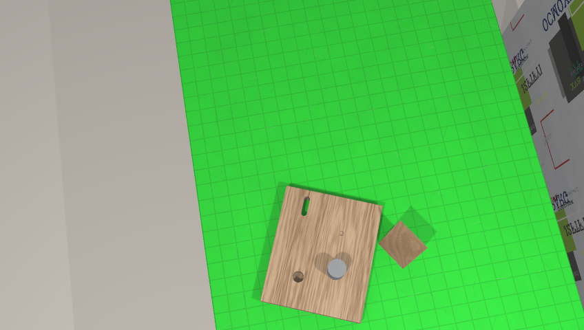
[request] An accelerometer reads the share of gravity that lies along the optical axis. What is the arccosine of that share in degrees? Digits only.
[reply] 16
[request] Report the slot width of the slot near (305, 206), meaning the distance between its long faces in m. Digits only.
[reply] 0.009
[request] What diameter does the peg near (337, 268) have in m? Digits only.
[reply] 0.027
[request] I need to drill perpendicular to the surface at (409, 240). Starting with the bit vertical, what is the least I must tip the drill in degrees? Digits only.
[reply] 71
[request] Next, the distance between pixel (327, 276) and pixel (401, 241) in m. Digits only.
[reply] 0.123
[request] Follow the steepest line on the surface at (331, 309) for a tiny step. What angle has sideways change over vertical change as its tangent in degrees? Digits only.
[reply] 90
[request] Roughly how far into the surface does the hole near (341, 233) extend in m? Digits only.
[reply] 0.004
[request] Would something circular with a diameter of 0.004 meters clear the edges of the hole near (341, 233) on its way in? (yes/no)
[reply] yes
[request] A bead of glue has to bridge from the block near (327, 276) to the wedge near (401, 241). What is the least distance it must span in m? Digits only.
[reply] 0.006
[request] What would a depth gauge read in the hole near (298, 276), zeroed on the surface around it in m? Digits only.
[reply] 0.020
